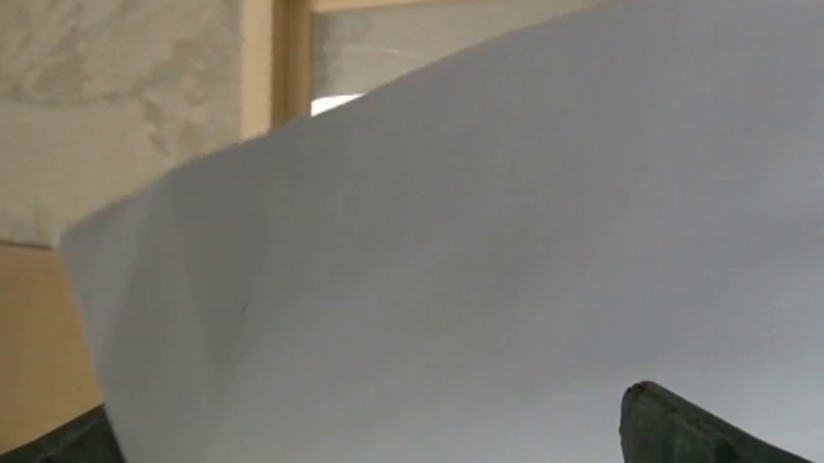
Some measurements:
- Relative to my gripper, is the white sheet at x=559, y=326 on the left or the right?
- Right
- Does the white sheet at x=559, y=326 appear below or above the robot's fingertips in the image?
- Above
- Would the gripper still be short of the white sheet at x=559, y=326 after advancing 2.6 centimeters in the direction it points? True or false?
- True
